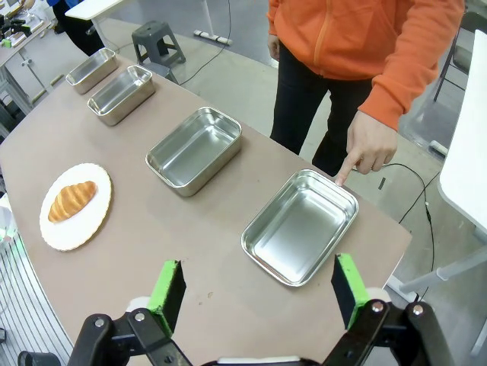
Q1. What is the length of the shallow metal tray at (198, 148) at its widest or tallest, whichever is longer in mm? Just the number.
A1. 191

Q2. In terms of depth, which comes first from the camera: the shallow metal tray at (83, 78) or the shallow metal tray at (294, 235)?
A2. shallow metal tray at (294, 235)

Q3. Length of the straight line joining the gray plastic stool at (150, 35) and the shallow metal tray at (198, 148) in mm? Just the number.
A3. 1664

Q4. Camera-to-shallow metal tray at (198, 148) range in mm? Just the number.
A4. 593

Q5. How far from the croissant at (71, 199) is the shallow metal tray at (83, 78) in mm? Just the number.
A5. 568

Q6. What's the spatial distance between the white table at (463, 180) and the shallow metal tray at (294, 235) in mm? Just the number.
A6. 418

